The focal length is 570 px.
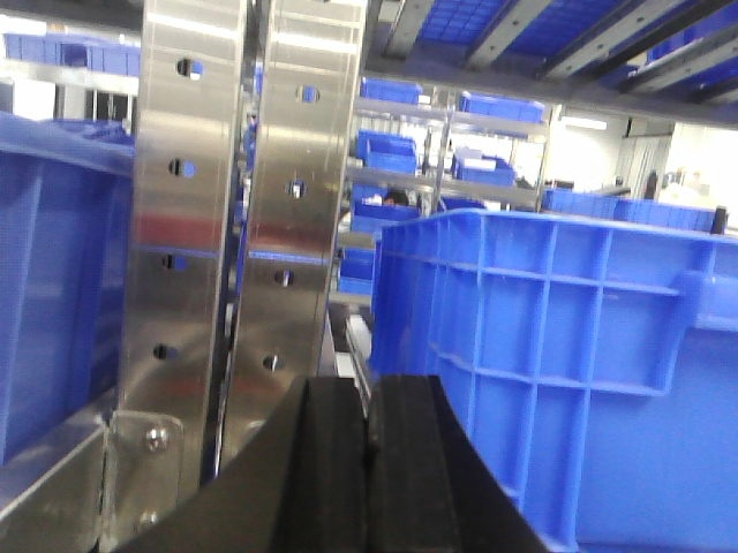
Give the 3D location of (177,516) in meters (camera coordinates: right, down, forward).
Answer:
(-0.022, 0.032, 0.069)

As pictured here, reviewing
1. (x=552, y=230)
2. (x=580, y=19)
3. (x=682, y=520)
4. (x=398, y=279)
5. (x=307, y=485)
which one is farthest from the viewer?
(x=580, y=19)

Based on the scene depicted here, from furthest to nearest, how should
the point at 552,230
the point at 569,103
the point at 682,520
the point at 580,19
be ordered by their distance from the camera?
1. the point at 569,103
2. the point at 580,19
3. the point at 682,520
4. the point at 552,230

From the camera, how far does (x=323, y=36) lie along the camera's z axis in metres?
0.29

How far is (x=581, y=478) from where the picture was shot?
28.8cm

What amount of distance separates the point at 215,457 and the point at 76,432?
7.9 centimetres

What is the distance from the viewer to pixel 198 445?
31.7 cm

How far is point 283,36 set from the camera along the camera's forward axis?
0.29 m

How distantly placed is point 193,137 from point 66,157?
0.06 meters

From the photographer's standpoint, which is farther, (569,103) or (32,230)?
(569,103)

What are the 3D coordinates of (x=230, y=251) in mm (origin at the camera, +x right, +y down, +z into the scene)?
(-69, 1, 305)

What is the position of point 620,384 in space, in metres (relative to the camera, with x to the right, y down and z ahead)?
(0.127, 0.066, 0.286)

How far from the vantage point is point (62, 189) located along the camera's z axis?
27.8 cm

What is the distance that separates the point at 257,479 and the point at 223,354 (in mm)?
249

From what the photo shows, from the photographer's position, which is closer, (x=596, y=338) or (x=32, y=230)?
(x=32, y=230)

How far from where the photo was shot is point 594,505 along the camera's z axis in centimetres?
29.0

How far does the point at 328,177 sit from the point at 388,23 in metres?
0.76

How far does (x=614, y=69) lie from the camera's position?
109.0 centimetres

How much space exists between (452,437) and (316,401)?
2.5cm

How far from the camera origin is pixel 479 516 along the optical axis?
2.89 inches

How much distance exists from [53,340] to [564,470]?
264mm

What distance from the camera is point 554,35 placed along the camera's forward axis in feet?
3.28

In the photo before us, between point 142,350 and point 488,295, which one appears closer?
point 488,295
